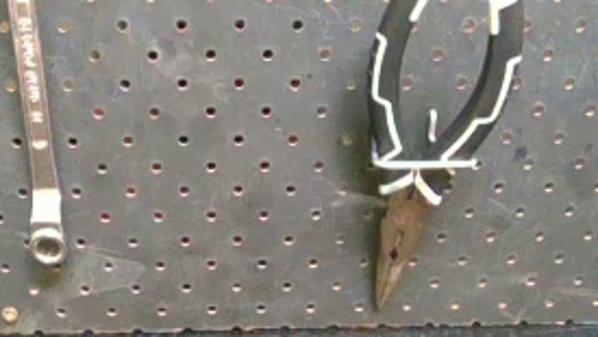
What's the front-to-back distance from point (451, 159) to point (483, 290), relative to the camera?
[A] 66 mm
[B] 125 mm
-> [A]
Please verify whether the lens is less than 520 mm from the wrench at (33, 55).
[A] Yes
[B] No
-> [A]
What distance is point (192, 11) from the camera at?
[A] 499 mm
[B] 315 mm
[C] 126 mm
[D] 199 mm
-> [B]
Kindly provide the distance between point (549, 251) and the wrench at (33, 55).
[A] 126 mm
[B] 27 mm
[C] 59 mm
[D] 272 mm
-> [D]
